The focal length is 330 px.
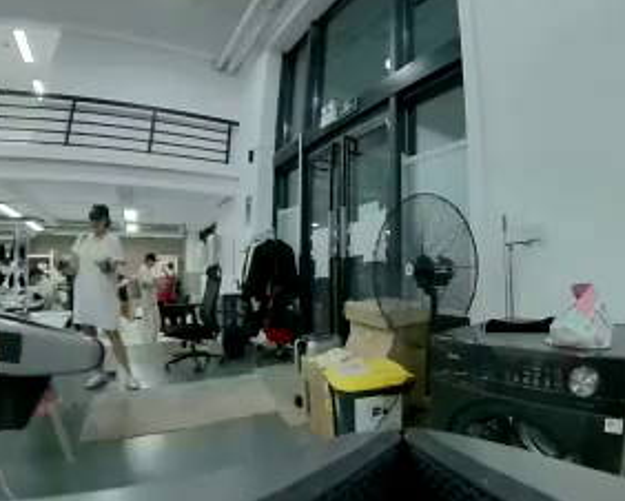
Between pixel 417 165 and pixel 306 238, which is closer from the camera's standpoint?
pixel 417 165

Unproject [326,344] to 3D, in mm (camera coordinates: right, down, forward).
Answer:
(88, 676, 2380)

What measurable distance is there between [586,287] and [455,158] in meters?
1.782

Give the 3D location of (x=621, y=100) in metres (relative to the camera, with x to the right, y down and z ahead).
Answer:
(1.279, -0.688, 0.979)

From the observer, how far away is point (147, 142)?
17.457ft

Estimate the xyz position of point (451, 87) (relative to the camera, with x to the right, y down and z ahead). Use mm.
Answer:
(1042, -1330, 2373)

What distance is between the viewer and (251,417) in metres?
2.379

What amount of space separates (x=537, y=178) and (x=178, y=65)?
5971mm

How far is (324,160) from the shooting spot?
3.952 meters

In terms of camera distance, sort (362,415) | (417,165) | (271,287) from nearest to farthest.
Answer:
1. (362,415)
2. (417,165)
3. (271,287)

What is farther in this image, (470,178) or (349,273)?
(349,273)

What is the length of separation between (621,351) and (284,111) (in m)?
5.377

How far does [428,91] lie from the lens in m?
2.543

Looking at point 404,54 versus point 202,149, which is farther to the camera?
point 202,149

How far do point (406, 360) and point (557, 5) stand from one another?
89.94 inches

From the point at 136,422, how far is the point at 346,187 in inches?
108.58

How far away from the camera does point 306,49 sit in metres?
4.734

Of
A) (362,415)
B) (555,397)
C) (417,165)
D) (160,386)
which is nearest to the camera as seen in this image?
(555,397)

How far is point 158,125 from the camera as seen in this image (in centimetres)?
543.5

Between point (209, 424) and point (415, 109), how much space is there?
9.905 ft

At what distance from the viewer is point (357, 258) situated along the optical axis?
325.1cm

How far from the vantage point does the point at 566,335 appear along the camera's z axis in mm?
614

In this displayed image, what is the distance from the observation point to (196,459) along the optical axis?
1.793 meters
